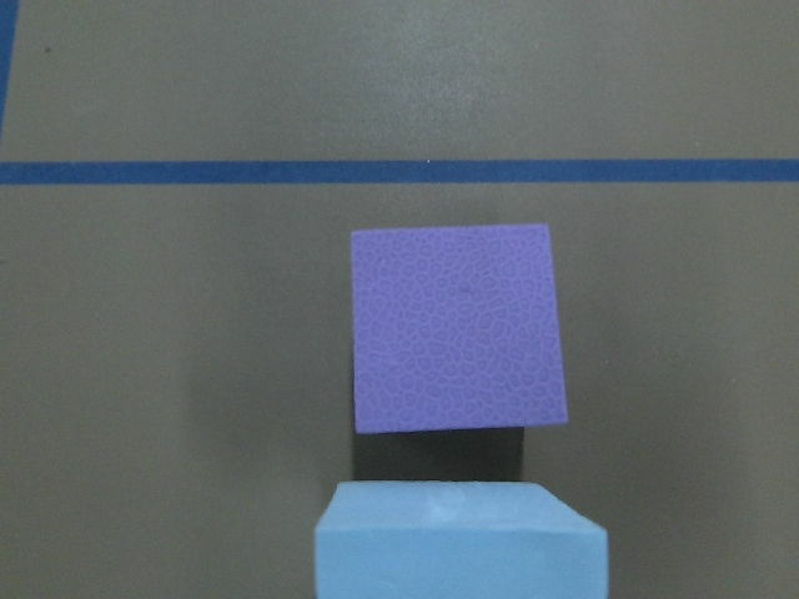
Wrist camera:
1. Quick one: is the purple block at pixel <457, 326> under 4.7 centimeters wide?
No.
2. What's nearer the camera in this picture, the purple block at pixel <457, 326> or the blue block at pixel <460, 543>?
The blue block.
